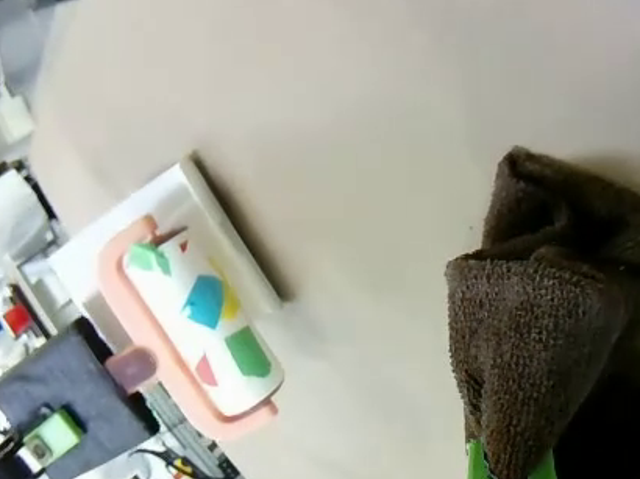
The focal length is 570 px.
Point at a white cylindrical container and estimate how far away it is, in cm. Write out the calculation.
Position in the image: (181, 284)
Edge pixels: (157, 244), (260, 403)
Size in the image = √((260 − 157)² + (403 − 244)²) = 189 px
Real size ≈ 9.7 cm
Distance from the camera = focal length × real size ÷ size in the image = 570 × 9.7 ÷ 189 = 29.3 cm
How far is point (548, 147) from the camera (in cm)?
16.2
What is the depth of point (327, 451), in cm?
46.1
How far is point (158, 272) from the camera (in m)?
0.266
